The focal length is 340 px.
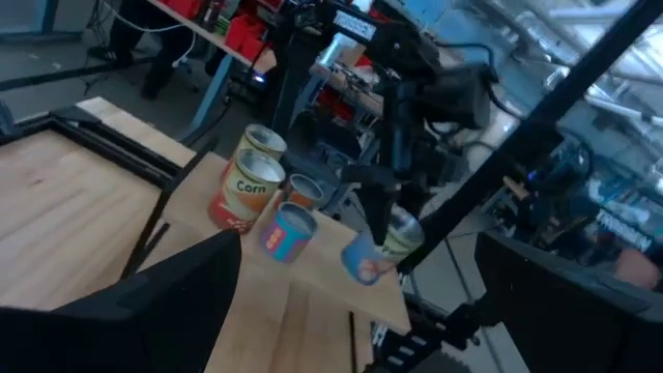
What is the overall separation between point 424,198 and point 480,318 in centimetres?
49.0

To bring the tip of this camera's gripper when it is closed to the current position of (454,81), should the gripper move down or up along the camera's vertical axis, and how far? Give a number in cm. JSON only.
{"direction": "up", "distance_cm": 14.7}

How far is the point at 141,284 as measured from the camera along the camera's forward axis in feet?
0.219

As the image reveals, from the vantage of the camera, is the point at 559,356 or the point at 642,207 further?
the point at 642,207

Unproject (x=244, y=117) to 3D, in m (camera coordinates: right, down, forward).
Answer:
(-0.889, -0.720, 3.352)

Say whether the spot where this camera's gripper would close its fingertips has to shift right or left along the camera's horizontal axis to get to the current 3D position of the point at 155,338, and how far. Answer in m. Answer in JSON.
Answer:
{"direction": "left", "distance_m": 0.044}

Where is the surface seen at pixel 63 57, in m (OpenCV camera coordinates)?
(-1.922, -0.940, 2.360)

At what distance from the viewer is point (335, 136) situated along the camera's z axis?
274.5cm

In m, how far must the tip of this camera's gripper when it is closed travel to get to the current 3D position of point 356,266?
0.359

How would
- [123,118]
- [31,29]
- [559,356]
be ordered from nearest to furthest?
[559,356], [123,118], [31,29]

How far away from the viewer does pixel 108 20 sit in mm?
2553

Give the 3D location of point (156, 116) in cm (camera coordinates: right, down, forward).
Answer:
(-131.9, -54.5, 248.6)

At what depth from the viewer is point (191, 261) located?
3.09 inches

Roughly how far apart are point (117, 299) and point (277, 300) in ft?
1.916

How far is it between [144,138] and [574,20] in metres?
4.525

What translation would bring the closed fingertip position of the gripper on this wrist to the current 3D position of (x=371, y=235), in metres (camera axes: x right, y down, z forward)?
(0.039, 0.042, 0.334)

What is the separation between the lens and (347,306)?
487 millimetres

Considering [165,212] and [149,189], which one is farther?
[149,189]

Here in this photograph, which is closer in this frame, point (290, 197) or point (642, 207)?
point (290, 197)

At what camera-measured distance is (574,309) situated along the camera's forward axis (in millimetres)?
69

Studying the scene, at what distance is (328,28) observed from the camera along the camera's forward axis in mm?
545

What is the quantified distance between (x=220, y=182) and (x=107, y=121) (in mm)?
380

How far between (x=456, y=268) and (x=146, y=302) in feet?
12.248

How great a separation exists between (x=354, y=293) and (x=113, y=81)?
2791 mm

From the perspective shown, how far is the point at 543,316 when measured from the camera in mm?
78

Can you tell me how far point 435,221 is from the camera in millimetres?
669

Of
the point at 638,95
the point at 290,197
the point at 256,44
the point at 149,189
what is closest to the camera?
the point at 290,197
